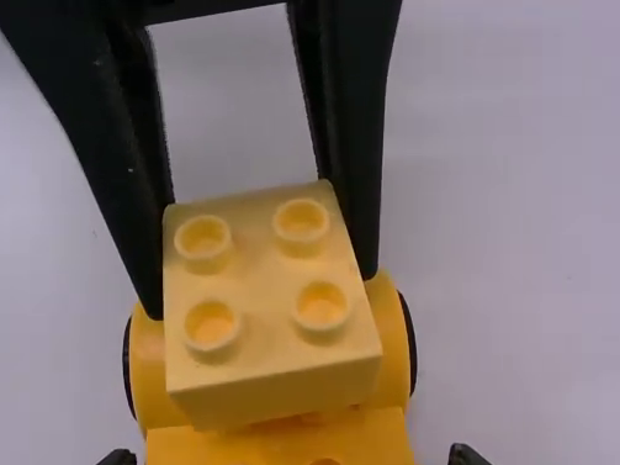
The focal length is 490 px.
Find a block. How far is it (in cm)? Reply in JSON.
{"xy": [270, 327], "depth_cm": 7.8}
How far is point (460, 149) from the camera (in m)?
0.177
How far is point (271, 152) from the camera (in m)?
0.181
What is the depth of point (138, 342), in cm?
9.8
